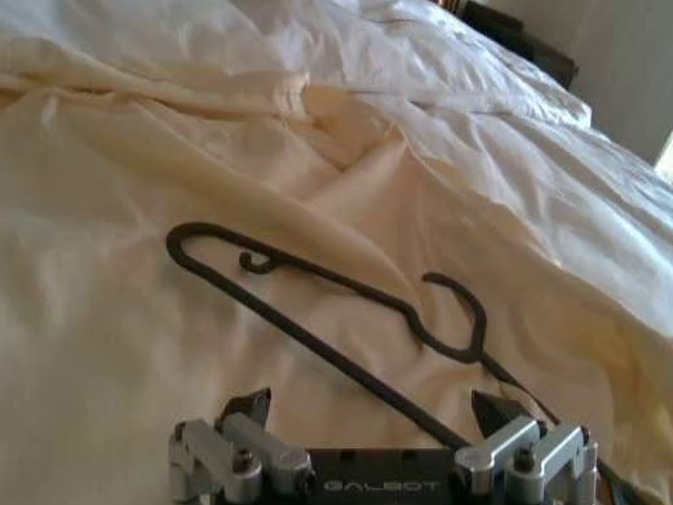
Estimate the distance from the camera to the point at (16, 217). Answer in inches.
10 inches.
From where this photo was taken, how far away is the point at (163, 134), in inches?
13 inches.
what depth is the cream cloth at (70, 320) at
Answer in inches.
9 inches.
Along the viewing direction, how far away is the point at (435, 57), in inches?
32 inches.
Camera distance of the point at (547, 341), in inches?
14 inches.
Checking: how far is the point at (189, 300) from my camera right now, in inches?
10 inches.
